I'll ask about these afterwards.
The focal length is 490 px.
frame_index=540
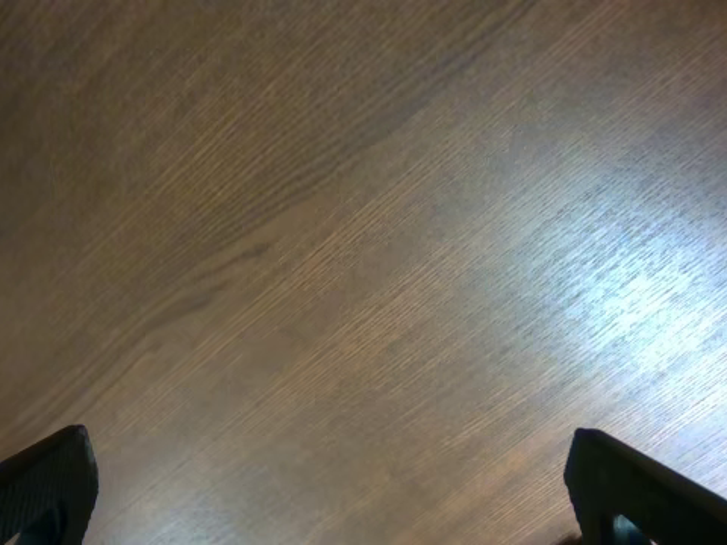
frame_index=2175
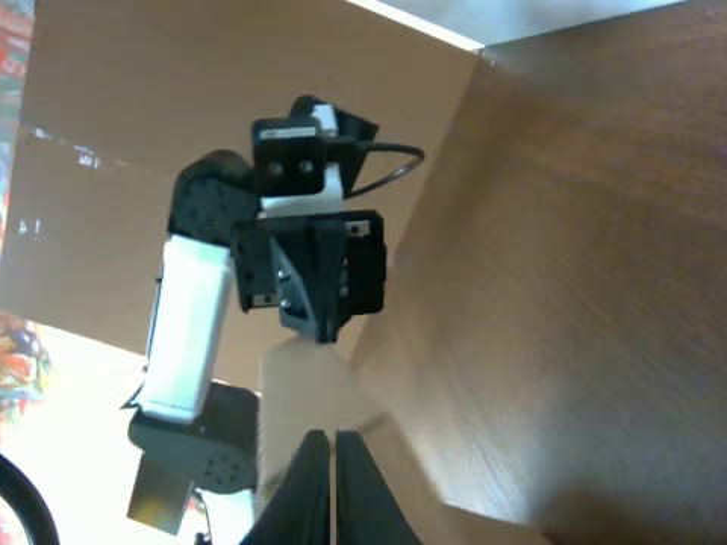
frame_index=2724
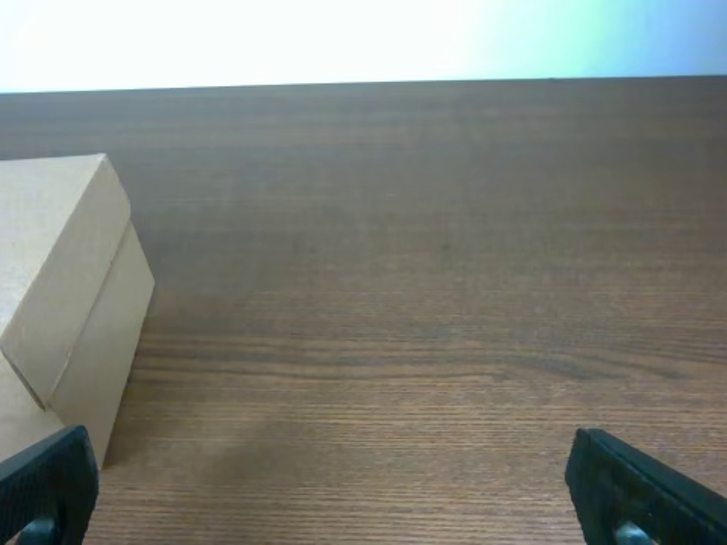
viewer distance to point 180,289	32.8 centimeters.
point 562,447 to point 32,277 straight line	25.3 centimeters.
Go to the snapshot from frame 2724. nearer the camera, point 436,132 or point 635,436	Point 635,436.
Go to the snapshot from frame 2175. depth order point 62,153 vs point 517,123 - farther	Point 62,153.
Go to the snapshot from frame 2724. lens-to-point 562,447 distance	24.9 centimeters.
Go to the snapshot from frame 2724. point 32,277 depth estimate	18.6 centimeters.
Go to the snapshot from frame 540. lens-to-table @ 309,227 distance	29.0 centimeters.
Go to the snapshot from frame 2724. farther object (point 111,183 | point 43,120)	Point 43,120.
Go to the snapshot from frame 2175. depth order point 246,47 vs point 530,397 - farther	Point 246,47.
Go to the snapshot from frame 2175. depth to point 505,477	40.9 centimeters.
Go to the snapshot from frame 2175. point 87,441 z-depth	265.9 centimeters.
